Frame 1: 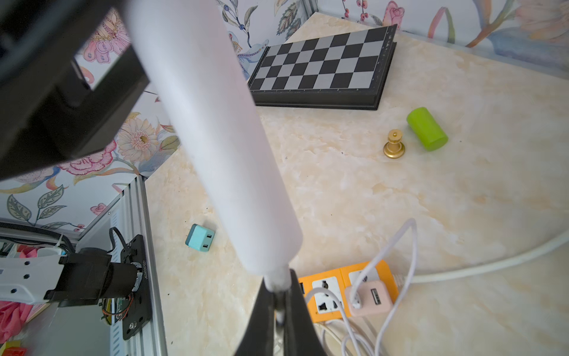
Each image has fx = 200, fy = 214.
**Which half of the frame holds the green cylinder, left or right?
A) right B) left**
A

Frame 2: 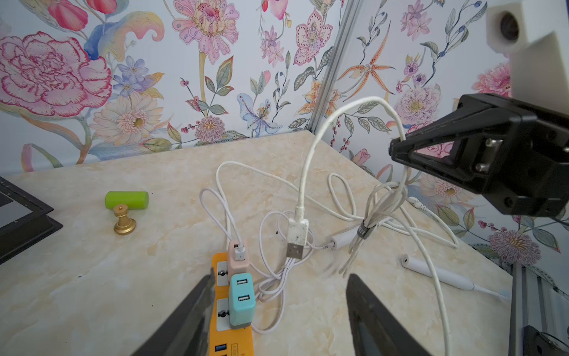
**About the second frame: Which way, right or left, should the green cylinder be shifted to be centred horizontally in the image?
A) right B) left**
A

